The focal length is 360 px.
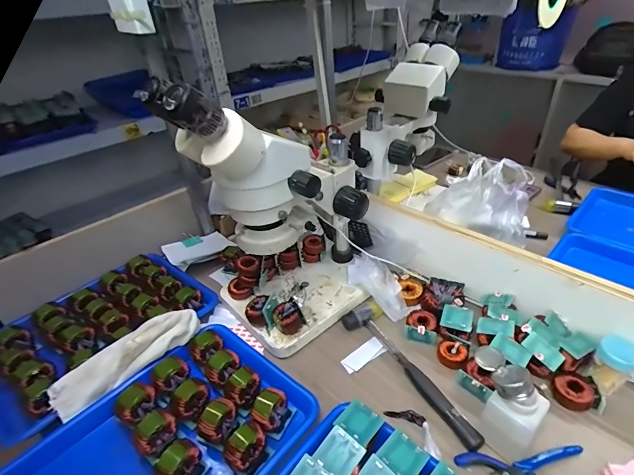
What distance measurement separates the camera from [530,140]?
2009mm

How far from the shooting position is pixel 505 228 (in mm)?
694

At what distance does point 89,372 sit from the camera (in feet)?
1.756

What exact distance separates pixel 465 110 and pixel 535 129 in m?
0.404

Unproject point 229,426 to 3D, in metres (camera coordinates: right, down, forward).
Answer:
(-0.114, 0.247, 0.484)

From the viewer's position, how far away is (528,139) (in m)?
2.014

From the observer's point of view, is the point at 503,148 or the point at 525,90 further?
the point at 503,148

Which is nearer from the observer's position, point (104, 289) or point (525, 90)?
point (104, 289)

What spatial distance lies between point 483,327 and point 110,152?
140.1 cm

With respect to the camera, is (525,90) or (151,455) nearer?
(151,455)

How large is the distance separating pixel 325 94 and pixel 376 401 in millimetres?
752

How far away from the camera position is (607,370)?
470mm

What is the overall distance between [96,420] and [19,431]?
0.098m

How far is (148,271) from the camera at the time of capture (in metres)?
0.738

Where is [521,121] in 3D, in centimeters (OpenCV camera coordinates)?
(116.1, -65.6, 199.2)

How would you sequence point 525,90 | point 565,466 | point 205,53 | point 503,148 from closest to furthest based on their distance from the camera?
point 565,466, point 205,53, point 525,90, point 503,148

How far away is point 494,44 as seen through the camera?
1.944m

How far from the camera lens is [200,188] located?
85.9 cm

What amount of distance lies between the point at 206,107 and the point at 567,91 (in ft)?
6.113

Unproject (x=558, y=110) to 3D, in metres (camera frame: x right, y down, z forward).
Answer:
(1.174, -0.613, 1.693)

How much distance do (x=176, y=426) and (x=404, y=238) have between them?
483mm

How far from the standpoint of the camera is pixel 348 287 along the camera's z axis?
662mm

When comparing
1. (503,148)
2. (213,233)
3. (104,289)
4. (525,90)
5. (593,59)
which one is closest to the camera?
(104,289)
